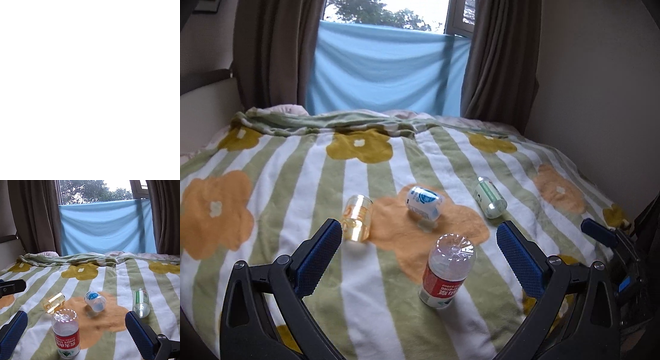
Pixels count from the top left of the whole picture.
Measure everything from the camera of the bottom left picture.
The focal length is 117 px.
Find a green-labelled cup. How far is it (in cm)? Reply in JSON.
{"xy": [141, 302], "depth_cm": 31.5}
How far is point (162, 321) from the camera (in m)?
0.280
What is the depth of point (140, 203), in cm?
90.9
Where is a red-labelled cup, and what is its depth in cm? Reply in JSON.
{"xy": [66, 334], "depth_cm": 22.9}
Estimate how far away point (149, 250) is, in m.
1.087
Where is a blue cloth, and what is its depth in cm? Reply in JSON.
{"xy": [107, 227], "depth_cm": 113.9}
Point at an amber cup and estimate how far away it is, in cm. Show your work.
Location: (54, 302)
Edges: (43, 309), (65, 298)
Apparent span = √((65 − 43)² + (309 − 298)²) = 25 px
Physical span ≈ 9.5 cm
Depth = focal length × physical span ÷ apparent span = 117 × 9.5 ÷ 25 = 44.5 cm
